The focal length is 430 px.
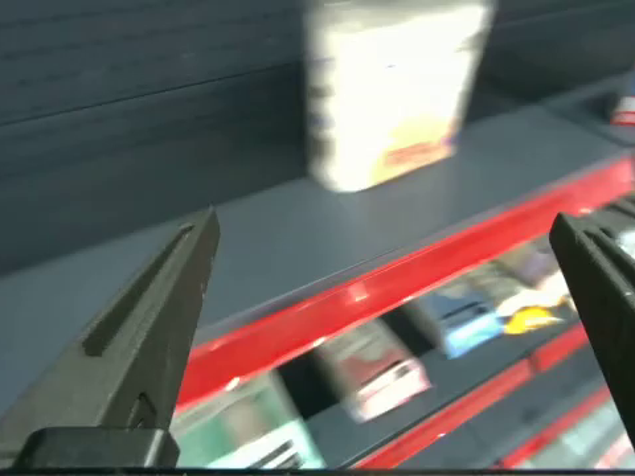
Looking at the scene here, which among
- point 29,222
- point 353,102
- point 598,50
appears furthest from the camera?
point 598,50

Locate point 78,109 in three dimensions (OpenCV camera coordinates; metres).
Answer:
(-0.272, -0.148, 0.524)

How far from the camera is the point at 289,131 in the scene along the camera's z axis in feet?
1.770

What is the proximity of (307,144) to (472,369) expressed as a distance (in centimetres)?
50.6

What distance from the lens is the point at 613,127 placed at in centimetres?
50.7

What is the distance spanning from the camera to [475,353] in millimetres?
768

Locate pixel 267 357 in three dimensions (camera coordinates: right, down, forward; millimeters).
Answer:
(-41, 100, 367)

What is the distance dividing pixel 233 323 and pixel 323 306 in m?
0.075

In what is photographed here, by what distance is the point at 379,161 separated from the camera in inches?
16.74

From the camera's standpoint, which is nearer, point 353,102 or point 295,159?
point 353,102

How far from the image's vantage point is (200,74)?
556 millimetres

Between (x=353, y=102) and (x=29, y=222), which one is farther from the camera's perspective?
(x=29, y=222)

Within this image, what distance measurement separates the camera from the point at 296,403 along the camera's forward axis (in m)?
0.730

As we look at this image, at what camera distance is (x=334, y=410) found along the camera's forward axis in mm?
715

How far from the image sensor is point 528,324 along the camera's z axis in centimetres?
79.4

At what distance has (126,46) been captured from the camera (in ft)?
1.667

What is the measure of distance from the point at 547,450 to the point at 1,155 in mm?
1311

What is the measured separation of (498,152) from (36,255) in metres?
0.488

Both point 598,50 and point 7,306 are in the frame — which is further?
point 598,50

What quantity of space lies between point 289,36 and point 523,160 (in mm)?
334

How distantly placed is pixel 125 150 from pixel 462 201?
1.337 ft

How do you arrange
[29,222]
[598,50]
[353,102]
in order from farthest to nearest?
[598,50]
[29,222]
[353,102]

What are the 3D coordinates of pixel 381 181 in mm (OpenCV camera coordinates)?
(66, -57, 444)
